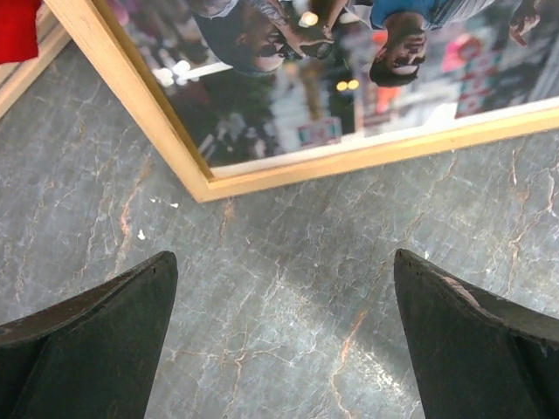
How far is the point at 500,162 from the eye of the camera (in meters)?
0.36

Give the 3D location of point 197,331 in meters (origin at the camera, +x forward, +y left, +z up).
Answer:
(0.383, 0.082, -0.123)

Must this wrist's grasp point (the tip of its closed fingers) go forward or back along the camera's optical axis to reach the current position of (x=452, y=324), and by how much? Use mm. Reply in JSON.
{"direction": "back", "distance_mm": 56}

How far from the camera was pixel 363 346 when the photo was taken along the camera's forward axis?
361 mm

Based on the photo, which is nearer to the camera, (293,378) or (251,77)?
(251,77)

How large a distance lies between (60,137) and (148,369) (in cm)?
37.9

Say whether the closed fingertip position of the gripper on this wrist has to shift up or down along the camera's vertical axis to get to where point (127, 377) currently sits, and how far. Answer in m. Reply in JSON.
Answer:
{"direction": "down", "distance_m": 0.027}

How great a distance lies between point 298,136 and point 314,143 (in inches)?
0.71

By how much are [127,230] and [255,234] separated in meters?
0.14

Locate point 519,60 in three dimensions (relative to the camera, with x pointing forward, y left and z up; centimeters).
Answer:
(28.0, -18.2, 11.3)

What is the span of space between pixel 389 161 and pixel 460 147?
70 millimetres

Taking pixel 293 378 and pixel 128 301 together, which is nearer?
pixel 128 301

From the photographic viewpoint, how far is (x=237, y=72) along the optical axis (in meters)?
0.26

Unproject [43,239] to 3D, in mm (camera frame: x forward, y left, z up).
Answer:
(410, 255, -33)

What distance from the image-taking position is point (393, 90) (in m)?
0.29

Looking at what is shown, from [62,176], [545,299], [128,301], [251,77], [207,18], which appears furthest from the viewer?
[62,176]

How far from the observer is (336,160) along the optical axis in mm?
355

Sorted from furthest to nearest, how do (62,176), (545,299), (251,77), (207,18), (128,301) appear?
(62,176) → (545,299) → (251,77) → (207,18) → (128,301)

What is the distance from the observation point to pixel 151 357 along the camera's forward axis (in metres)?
0.12

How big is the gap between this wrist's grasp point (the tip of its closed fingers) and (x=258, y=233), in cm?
23.3

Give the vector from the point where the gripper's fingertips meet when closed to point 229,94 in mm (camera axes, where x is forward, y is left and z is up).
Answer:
(131, 39, 104)

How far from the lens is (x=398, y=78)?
0.929 feet

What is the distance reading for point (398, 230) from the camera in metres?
0.36

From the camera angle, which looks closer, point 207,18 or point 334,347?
point 207,18

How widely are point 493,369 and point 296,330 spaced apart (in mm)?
309

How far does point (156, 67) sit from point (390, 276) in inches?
10.66

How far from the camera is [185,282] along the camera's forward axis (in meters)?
0.39
